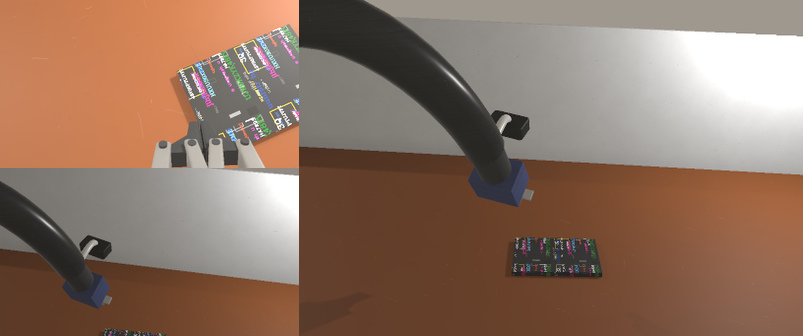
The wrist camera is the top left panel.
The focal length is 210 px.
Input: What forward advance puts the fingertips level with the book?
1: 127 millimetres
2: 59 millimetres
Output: 1
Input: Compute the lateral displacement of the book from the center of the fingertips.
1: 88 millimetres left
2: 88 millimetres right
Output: 2
